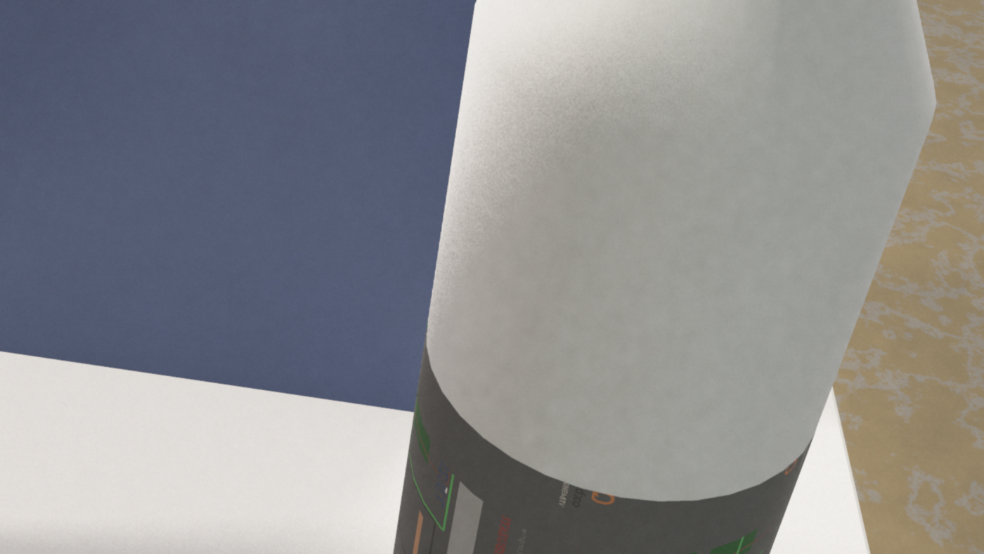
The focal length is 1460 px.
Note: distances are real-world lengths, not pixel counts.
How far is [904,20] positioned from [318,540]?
28.5 centimetres

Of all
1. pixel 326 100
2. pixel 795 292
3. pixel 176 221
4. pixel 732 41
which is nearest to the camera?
pixel 732 41

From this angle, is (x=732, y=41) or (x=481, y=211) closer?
(x=732, y=41)

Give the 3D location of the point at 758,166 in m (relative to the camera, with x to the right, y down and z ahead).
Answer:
(0.044, -0.018, 0.240)

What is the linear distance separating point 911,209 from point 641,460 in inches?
83.40

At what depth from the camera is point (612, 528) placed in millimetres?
291

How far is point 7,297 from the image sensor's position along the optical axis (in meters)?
0.51

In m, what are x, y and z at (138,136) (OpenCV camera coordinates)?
(-0.113, -0.045, 0.463)

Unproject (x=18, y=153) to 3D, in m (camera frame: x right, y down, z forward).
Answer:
(-0.153, -0.040, 0.469)

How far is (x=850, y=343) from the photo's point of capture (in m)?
1.99

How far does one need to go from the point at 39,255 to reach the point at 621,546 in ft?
0.90

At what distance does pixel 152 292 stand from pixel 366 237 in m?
0.08

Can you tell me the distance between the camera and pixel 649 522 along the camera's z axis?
0.29m

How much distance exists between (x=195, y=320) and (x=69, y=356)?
5.1 cm

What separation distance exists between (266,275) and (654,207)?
0.27 metres

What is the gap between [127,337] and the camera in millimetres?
513

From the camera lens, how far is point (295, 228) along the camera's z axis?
480mm

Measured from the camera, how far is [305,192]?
472mm

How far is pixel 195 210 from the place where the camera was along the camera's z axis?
478mm

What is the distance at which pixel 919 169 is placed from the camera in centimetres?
240.1

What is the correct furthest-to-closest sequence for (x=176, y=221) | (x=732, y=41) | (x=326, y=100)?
(x=176, y=221)
(x=326, y=100)
(x=732, y=41)

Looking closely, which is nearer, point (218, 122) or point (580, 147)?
point (580, 147)
